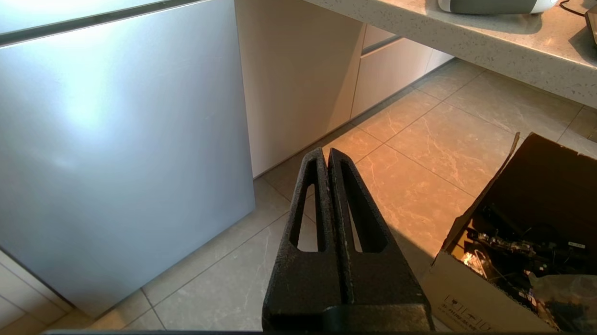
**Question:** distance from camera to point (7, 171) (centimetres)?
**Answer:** 55.1 cm, roughly.

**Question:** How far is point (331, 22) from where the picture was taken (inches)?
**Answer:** The camera is 40.7 in from point (331, 22).

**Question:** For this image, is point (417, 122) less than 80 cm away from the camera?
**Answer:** No.

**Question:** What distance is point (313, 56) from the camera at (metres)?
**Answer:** I'd say 1.063 m.

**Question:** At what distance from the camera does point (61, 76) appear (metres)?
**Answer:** Its depth is about 0.534 m.

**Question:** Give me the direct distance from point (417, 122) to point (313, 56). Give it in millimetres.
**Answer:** They're about 807 mm apart.

